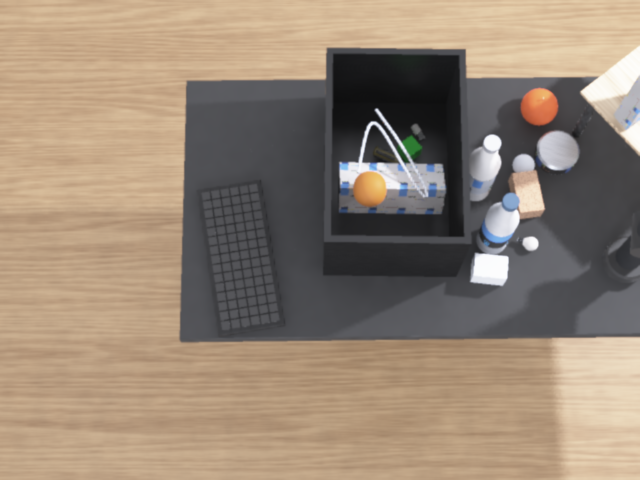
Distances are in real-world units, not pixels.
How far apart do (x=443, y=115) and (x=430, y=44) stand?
94.8 centimetres

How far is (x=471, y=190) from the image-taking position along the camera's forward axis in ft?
7.008

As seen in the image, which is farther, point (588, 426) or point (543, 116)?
point (588, 426)

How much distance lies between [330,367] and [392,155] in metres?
0.840

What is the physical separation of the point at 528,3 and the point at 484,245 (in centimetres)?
129.3

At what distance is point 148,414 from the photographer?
281.3 centimetres

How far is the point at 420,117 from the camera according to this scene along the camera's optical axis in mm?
2235

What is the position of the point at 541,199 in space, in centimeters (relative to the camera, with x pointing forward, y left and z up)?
(214.1, -43.3, 7.9)

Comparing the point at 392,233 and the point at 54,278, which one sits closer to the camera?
the point at 392,233

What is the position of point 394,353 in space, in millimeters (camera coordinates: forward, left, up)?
(2863, -195, -297)

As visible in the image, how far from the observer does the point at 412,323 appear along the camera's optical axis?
6.920 ft

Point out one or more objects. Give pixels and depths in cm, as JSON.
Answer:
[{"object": "can", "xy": [556, 152], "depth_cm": 217.9}]

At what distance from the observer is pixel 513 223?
2.006 metres

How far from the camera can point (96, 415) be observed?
9.223ft

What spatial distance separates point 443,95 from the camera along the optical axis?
2207 mm

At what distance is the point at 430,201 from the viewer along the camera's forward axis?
2.059 meters

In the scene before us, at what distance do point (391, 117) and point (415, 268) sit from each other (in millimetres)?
342
